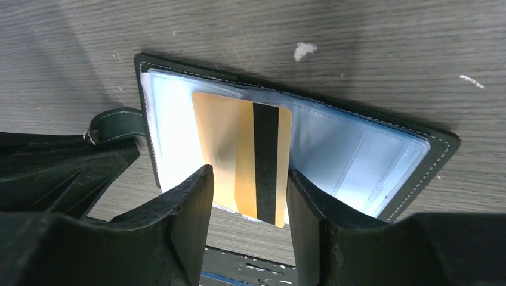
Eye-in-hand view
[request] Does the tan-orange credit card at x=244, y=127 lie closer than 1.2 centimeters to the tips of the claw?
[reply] No
